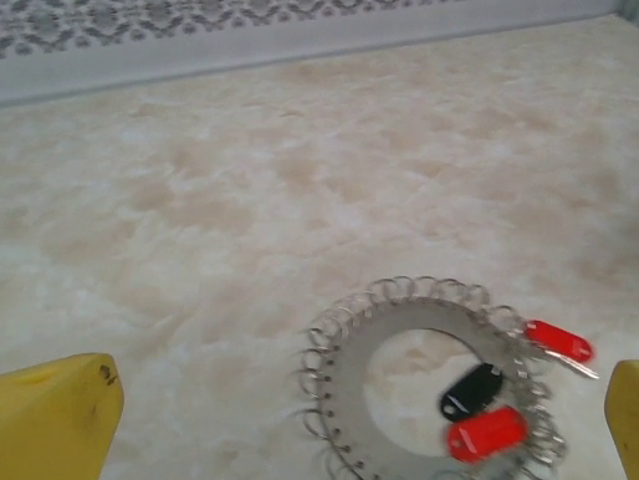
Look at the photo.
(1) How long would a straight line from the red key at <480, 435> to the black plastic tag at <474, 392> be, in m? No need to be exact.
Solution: 0.03 m.
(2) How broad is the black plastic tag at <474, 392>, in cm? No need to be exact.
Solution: 2 cm.
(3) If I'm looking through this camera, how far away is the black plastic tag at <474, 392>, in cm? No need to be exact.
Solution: 31 cm.
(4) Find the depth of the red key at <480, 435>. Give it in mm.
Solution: 288 mm.
